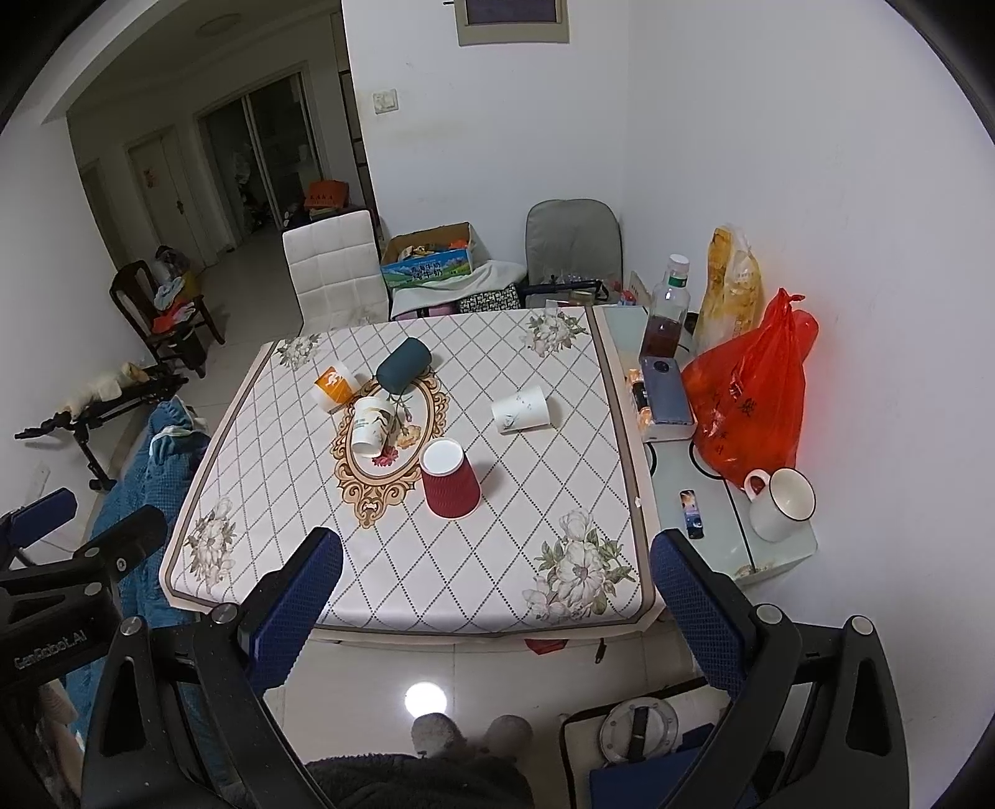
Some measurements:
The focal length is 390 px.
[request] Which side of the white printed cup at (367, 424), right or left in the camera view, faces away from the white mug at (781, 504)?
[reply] left
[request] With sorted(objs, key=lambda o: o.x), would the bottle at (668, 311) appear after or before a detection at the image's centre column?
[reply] after
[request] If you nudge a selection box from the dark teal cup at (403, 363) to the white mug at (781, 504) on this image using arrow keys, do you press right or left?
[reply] right
